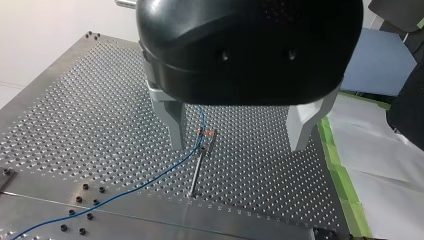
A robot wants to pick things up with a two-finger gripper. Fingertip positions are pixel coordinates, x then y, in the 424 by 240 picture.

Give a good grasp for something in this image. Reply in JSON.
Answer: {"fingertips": [[191, 139], [219, 146]]}

